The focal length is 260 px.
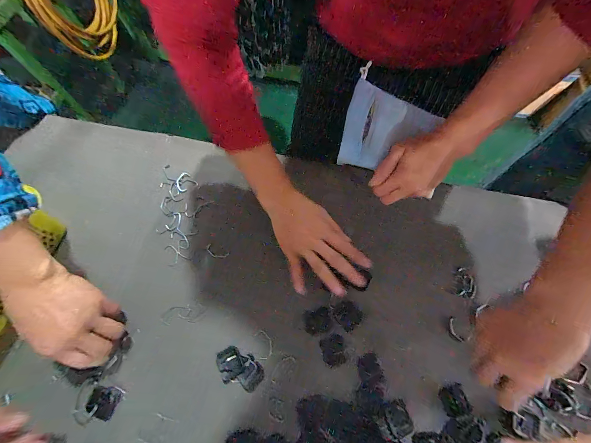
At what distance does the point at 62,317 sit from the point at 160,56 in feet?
5.03

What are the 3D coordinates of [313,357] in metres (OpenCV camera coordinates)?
(0.024, 0.181, 0.348)

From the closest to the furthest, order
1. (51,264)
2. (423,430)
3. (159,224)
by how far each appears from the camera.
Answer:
(51,264), (423,430), (159,224)

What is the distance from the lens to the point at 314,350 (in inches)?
13.82

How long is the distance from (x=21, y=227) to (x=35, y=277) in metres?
0.06

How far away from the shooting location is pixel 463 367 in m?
0.35

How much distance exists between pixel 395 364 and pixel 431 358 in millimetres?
53

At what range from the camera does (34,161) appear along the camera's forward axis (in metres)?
0.45

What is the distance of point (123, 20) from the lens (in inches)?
45.65

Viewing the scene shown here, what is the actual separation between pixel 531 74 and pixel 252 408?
48.9 centimetres

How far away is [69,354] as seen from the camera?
28.5cm

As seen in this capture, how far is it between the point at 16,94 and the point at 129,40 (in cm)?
100.8

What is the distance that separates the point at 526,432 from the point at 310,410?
10.48 inches

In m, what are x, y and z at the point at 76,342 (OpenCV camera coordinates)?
(-0.243, 0.133, 0.288)

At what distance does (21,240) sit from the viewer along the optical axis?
26.3cm

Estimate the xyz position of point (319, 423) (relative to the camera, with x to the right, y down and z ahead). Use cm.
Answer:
(2.9, 24.8, 31.9)

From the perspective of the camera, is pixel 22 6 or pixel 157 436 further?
pixel 22 6

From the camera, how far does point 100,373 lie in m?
0.34

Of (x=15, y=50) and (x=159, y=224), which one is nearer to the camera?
(x=159, y=224)

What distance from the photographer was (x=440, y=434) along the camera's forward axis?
0.32 meters

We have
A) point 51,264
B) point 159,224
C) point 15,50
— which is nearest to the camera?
point 51,264

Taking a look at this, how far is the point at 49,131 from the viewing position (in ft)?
1.60
